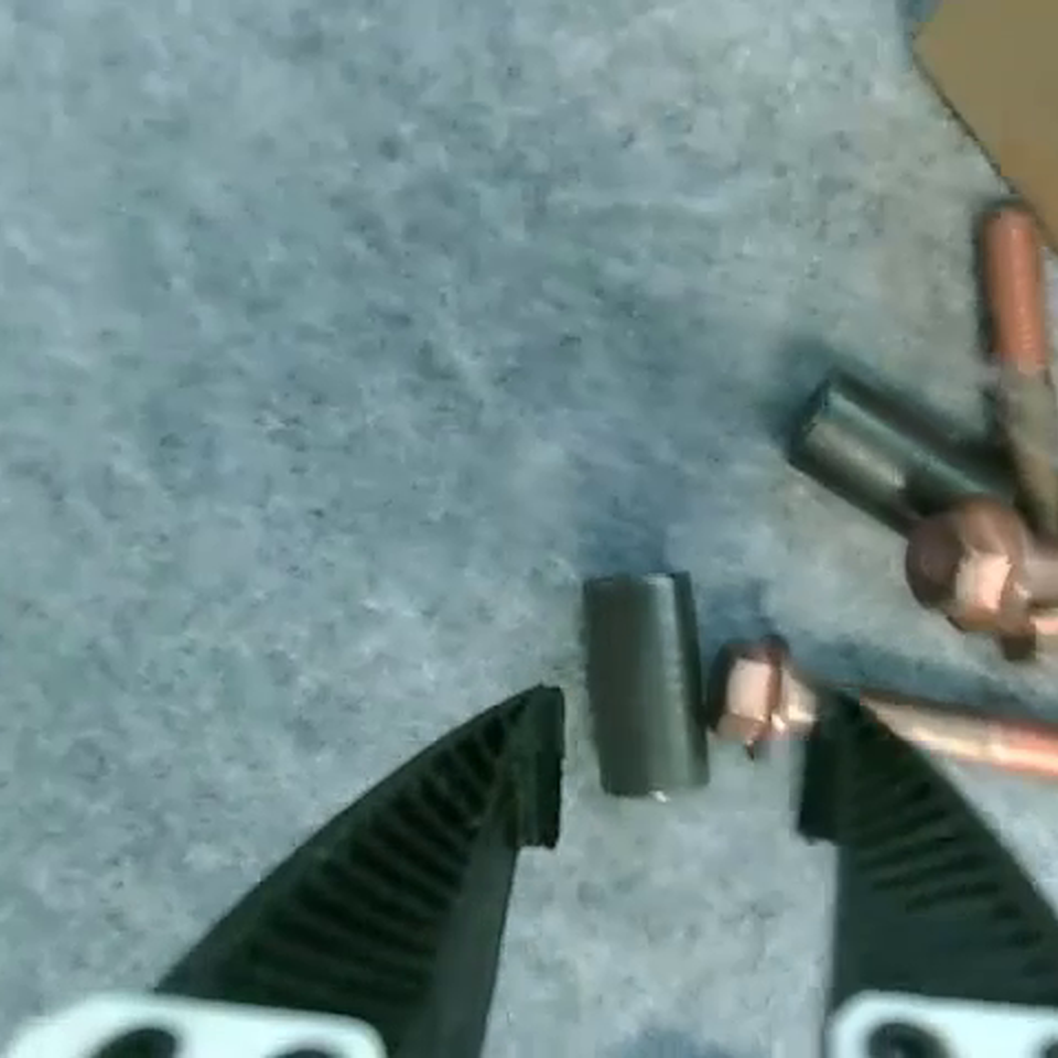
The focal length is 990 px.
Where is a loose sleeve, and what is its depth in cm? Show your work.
Position in the image: (646, 682)
Endpoints: (633, 576), (657, 795)
Size in the image = √((657 − 633)² + (795 − 576)²) = 220 px
Real size ≈ 3.4 cm
Depth = focal length × real size ÷ size in the image = 990 × 3.4 ÷ 220 = 15.3 cm
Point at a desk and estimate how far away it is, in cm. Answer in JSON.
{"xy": [241, 331], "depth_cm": 16.3}
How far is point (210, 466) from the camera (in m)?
0.16
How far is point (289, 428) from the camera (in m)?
0.16
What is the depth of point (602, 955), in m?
0.17
